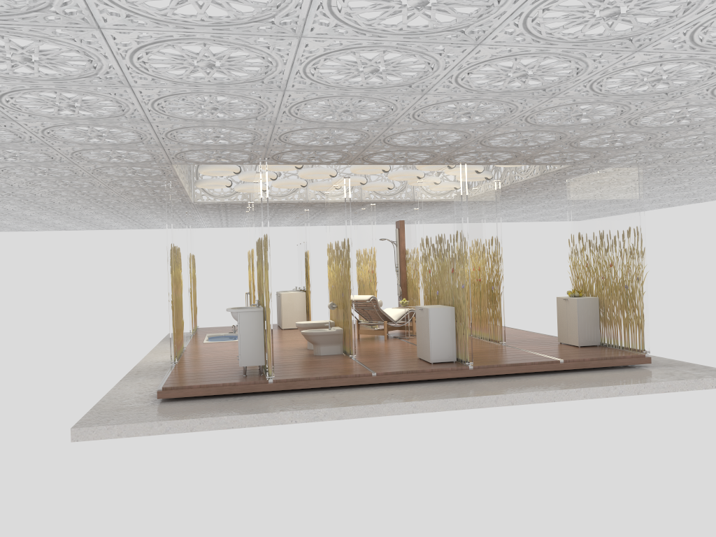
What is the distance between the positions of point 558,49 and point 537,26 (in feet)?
1.68

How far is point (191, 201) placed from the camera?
1300cm

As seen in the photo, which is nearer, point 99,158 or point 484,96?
point 484,96

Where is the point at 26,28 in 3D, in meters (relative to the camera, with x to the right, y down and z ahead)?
(-2.01, -1.46, 3.76)

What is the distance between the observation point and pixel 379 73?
4870 mm

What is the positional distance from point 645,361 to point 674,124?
3105 mm

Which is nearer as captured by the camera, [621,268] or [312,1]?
[312,1]

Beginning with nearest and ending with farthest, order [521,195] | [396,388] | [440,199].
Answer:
[396,388] → [440,199] → [521,195]

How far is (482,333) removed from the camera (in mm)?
10438

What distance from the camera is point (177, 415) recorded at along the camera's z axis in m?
6.33

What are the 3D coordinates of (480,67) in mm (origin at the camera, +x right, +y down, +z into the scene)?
(942, -1552, 4788)

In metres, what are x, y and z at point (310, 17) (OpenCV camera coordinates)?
(-0.28, -1.51, 3.74)

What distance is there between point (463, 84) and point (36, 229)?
56.5ft

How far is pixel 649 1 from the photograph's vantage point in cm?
367

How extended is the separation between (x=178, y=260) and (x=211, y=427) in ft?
13.5

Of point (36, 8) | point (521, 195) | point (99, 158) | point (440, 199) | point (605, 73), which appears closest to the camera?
point (36, 8)

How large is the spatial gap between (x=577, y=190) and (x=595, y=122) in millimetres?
3076

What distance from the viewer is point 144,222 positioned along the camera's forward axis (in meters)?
17.6

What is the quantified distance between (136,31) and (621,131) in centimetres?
571

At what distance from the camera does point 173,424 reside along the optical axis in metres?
6.13

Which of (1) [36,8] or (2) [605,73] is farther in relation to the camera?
(2) [605,73]

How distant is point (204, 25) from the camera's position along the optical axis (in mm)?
3802

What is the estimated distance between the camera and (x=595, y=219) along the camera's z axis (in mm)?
9292
